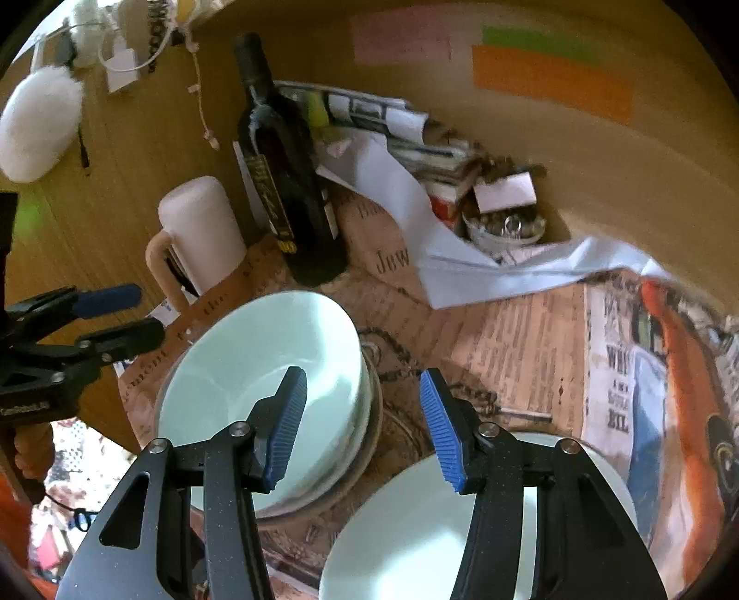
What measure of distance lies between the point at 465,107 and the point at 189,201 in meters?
0.34

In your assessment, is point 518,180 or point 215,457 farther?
point 518,180

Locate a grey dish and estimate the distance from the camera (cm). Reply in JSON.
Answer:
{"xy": [370, 443], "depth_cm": 13.7}

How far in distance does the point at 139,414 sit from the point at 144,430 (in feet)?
0.07

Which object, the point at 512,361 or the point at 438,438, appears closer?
the point at 438,438

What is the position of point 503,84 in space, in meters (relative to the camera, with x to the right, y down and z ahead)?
(0.171, -0.268, 0.233)

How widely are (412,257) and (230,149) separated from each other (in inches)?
10.43

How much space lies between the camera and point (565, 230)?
30.6 cm

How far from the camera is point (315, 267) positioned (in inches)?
12.26

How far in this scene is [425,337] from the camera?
0.25 metres

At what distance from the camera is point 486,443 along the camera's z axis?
0.07m

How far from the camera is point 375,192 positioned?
0.922 ft

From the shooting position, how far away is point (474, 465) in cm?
6.5

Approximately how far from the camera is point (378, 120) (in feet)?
0.81

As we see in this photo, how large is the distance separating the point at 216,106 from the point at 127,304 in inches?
10.33

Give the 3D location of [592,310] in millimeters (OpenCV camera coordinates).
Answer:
(254, 5, 237)

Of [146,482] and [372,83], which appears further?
[372,83]

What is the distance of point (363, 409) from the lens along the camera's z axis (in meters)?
0.13
